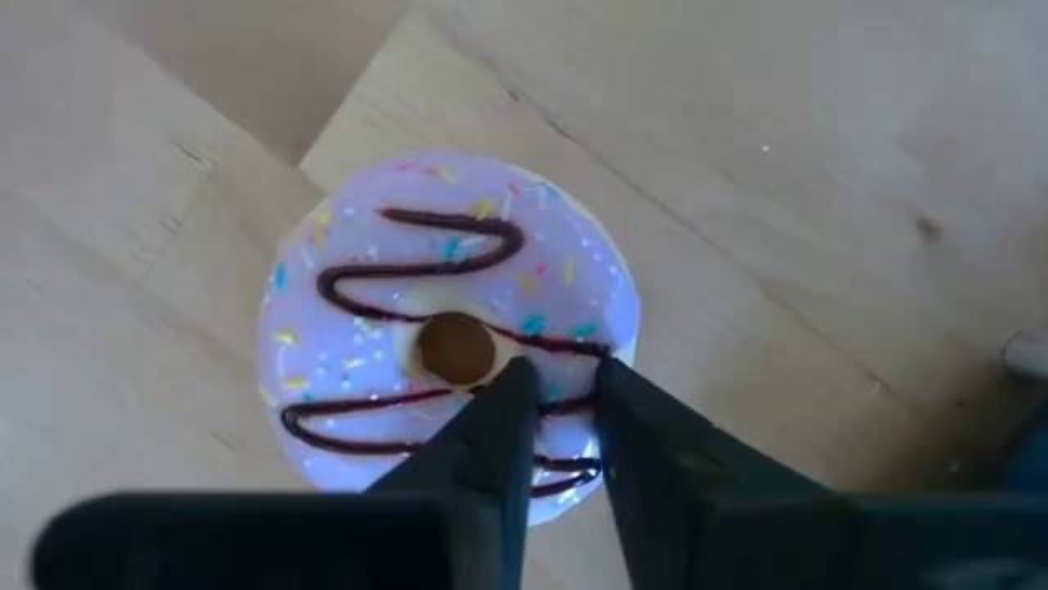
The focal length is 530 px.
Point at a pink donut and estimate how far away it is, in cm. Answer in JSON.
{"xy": [449, 231], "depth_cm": 9.4}
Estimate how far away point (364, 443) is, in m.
0.101
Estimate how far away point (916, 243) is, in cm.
12.8
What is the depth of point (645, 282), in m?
0.129
